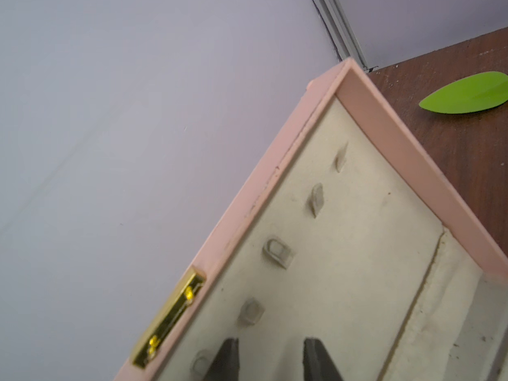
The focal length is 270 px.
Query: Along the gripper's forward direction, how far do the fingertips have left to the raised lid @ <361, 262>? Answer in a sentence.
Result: Counting only the direction the gripper points, the raised lid @ <361, 262> is ahead of the jaw tips by 47 millimeters.
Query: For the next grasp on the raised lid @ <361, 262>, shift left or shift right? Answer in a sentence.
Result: The raised lid @ <361, 262> lies to the gripper's right.
